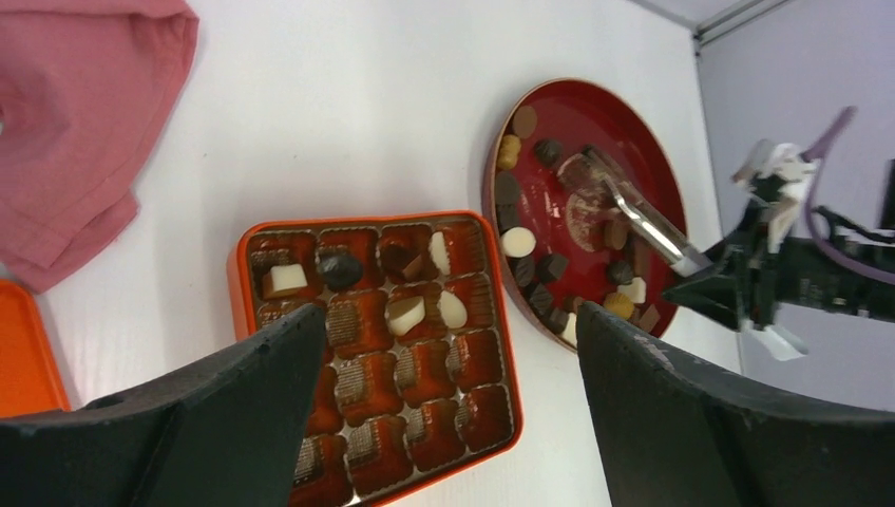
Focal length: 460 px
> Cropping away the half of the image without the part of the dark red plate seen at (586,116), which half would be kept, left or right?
Right
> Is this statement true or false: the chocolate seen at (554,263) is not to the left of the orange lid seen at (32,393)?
True
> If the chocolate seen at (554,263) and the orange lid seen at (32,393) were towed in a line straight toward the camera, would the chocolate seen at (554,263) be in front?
No
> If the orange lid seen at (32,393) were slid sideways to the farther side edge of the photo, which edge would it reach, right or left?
Right
